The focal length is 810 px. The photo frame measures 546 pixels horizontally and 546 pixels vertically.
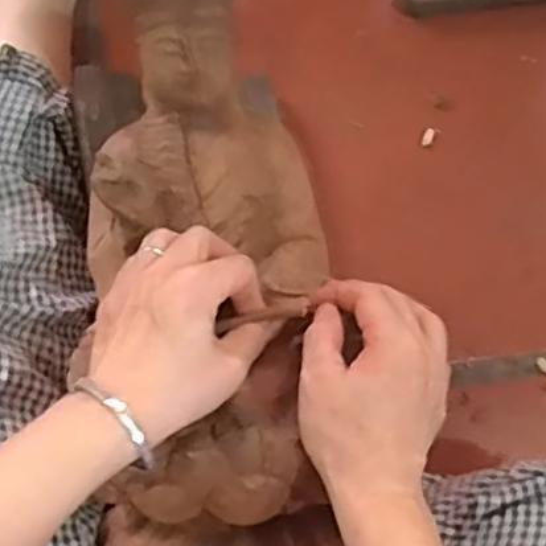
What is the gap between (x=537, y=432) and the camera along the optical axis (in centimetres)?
66.1

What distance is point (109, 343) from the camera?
0.412 m

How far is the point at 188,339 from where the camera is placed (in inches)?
15.72

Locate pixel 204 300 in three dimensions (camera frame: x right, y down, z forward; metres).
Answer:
(-0.035, 0.014, 0.410)

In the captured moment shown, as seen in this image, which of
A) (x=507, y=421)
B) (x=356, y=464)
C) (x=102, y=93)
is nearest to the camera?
(x=356, y=464)

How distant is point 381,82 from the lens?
0.735 m

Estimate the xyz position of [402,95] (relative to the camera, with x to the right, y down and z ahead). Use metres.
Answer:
(0.118, -0.161, 0.736)

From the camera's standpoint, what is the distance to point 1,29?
65.2 cm

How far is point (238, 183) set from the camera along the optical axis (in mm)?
511

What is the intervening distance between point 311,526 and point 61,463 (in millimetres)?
172

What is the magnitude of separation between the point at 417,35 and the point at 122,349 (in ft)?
1.607

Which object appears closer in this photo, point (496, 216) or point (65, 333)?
point (65, 333)

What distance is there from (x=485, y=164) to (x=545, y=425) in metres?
0.233

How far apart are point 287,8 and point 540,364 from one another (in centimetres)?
38.0

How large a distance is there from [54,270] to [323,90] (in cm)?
29.9

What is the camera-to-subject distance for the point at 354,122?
716 mm

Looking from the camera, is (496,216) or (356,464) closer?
(356,464)

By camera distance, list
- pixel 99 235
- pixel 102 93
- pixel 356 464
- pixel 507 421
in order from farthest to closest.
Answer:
1. pixel 507 421
2. pixel 102 93
3. pixel 99 235
4. pixel 356 464

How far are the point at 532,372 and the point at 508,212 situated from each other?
14.3 cm

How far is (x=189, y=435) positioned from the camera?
0.426m

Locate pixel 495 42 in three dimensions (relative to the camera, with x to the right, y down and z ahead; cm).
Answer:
(21.0, -21.8, 76.9)

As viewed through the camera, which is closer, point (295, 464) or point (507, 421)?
point (295, 464)

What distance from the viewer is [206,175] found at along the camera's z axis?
50.5 centimetres
